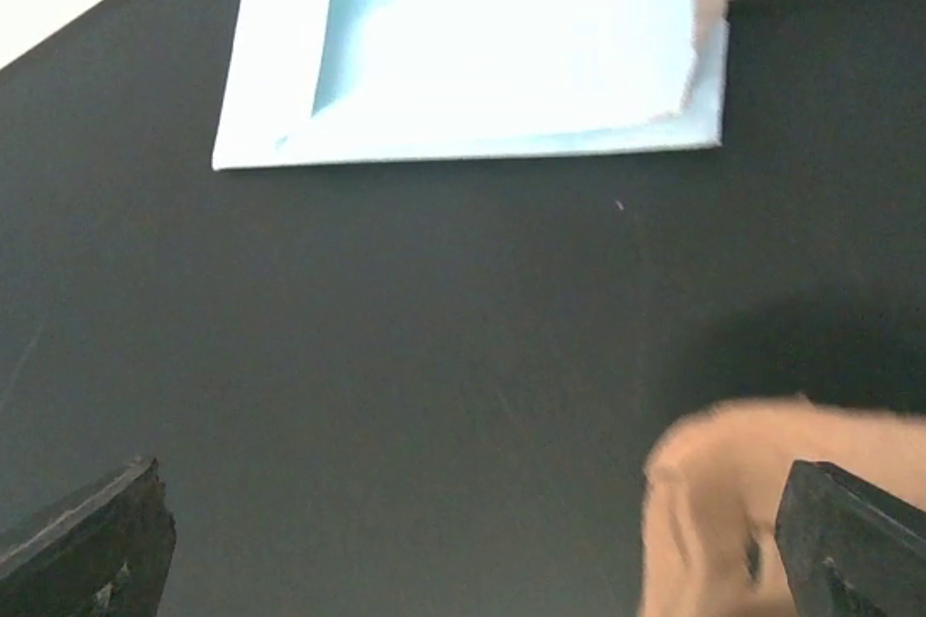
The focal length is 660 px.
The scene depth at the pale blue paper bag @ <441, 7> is 297 millimetres.
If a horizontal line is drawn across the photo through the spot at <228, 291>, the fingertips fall below it.
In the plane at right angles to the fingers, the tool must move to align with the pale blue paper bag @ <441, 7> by 14 millimetres to the left and 47 millimetres up.
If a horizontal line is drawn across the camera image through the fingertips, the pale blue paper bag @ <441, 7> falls above it.
